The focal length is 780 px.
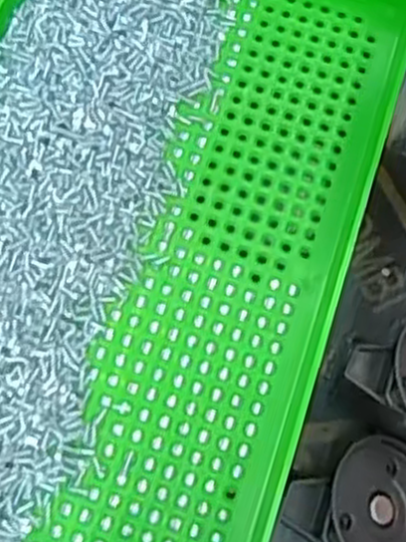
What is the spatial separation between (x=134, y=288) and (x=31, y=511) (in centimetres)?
7.8

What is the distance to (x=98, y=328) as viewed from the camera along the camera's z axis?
0.901ft

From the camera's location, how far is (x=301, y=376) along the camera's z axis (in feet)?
0.897

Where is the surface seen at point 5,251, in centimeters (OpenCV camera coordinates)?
(-6.4, -0.7, 25.8)

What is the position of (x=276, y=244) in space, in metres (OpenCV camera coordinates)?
(0.026, -0.010, 0.283)

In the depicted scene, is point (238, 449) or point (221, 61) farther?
point (221, 61)

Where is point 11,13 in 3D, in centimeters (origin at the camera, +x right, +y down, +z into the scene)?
(-7.2, -9.6, 28.3)

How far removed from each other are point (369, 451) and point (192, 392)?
6.2 cm

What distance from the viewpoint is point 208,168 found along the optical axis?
0.945ft

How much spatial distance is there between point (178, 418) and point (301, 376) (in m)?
0.044

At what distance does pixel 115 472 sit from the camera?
0.880 feet

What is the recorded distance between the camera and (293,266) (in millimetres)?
281

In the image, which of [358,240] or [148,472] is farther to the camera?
[358,240]

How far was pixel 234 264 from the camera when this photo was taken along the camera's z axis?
28.1 cm

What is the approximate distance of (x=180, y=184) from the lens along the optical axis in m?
0.285

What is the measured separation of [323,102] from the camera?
292mm

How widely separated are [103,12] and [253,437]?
0.158m

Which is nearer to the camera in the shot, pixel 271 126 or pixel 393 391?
pixel 393 391

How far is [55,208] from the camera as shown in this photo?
0.266 meters

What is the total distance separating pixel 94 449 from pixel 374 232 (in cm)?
12.7

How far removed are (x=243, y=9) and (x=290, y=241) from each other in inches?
3.80
